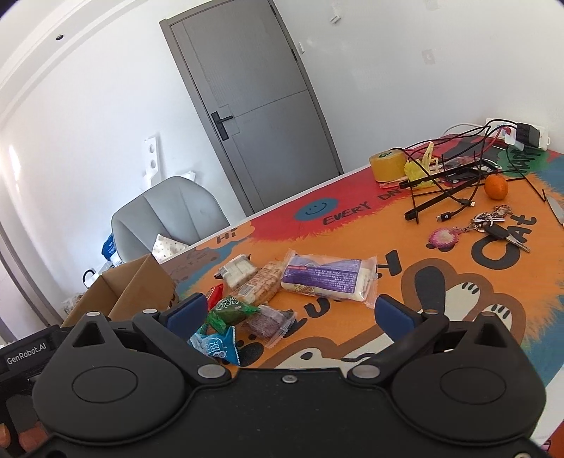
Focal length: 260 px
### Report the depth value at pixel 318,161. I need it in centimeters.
205.5 centimeters

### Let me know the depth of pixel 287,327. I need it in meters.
0.275 meters

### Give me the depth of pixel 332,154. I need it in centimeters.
205.4 centimeters

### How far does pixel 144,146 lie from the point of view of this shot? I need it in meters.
1.707 meters

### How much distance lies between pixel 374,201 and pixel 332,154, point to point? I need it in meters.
1.695 meters

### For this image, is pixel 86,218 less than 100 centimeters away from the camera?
No

